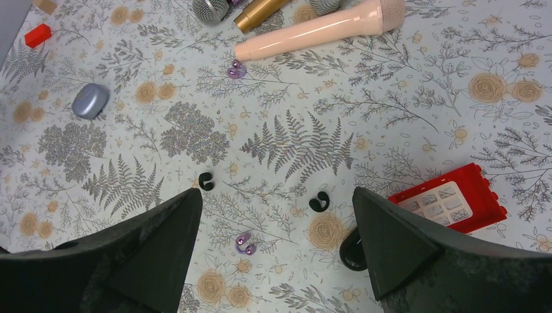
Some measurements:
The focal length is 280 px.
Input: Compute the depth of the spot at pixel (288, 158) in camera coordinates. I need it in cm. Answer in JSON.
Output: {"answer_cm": 38.7}
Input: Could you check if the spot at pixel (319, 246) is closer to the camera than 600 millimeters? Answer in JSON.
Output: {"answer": true}
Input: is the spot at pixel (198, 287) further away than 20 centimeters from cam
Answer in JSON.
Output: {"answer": true}
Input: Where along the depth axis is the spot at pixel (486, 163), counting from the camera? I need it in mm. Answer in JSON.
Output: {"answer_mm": 325}
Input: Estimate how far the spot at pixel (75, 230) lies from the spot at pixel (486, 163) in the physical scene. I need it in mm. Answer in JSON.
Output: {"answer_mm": 597}
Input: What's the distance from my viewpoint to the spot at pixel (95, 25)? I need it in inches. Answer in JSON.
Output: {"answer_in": 21.1}
